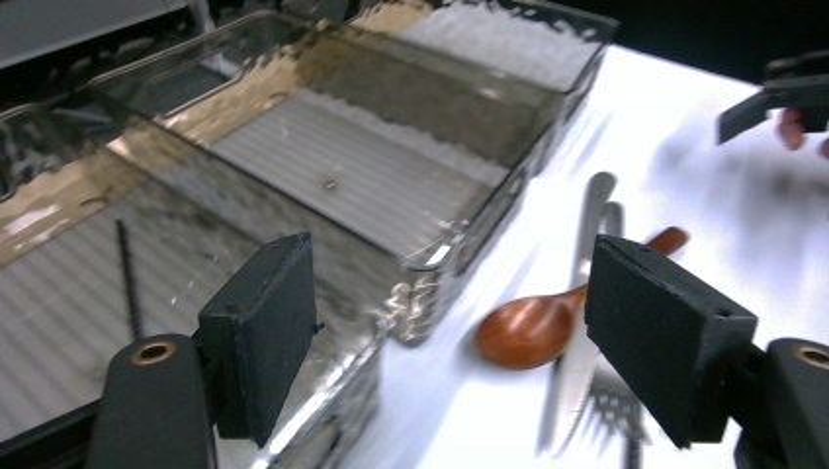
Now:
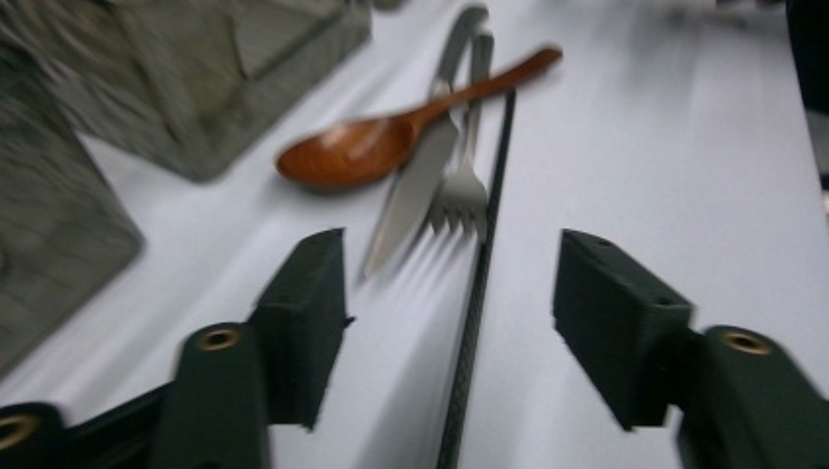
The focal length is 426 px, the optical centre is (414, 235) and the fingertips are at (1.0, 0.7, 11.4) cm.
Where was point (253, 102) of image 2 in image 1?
[455, 289]
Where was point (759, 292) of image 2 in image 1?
out of view
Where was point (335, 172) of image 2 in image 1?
[516, 350]
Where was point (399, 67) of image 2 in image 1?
[545, 234]
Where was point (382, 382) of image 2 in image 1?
out of view
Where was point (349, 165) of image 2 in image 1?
[526, 344]
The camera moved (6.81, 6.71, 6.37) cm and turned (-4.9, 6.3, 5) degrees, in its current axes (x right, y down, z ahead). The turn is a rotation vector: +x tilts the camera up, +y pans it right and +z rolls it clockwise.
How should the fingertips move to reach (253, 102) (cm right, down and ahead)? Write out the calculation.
Same point in image 1: (455, 289)
Lens distortion: small
Without the rotation = (455, 289) rotated by (4.9, -6.3, -5) degrees = (411, 250)
Parallax in x = 411 - 253 = 158 px
Pixels from centre = 411 - 414 = -3 px
Depth = (focal length * move right - pixels from centre * move ahead) / parallax = (426 * 6.81 - (-3) * 6.37) / 158 = (2901.06 - (-19.11)) / 158 = 2920.17 / 158 = 18.5 cm
Right of the camera = (x - centre x) * depth / focal length = (253 - 414) * 18.5 / 426 = -7.0 cm
Down from the camera = (y - centre y) * depth / focal length = (102 - 235) * 18.5 / 426 = -5.8 cm
Offset = (right, down, depth) - fingertips = (-7.0, -5.8, 18.5) - (1.0, 0.7, 11.4) = (-8.0, -6.5, 7.1) cm
Would closing now pinch that exact spot? no
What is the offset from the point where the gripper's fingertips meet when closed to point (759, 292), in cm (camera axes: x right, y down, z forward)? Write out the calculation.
Same point in image 1: out of view, so can't triangulate
Estimated depth ≈ 17.7 cm
Right of the camera ≈ 14.5 cm
Down from the camera ≈ 2.4 cm
Offset = (right, down, depth) - fingertips = (14.5, 2.4, 17.7) - (1.0, 0.7, 11.4) = (13.5, 1.7, 6.3) cm
Would closing now pinch that exact spot? no
